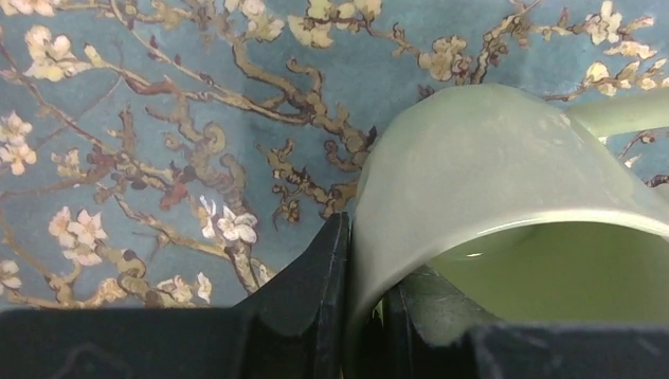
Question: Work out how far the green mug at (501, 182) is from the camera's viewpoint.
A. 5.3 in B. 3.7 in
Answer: B. 3.7 in

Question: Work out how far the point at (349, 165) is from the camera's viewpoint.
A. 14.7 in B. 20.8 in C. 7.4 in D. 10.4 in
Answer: C. 7.4 in

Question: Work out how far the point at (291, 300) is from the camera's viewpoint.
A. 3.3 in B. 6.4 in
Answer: A. 3.3 in

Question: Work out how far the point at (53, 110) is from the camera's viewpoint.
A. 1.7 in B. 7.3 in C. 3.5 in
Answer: B. 7.3 in

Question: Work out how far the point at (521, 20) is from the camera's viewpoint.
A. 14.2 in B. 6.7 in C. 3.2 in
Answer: B. 6.7 in

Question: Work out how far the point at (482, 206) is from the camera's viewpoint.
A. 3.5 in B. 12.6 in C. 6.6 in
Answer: A. 3.5 in

